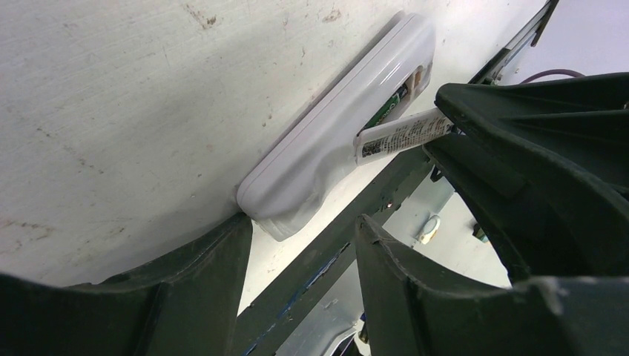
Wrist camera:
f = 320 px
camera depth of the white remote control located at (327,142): 14.4 centimeters
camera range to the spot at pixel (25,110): 6.6 centimeters
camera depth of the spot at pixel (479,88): 15.3 centimeters
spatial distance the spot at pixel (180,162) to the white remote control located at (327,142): 6.4 centimeters
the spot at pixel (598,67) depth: 53.7 centimeters
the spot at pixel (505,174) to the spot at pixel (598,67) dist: 57.9 centimeters
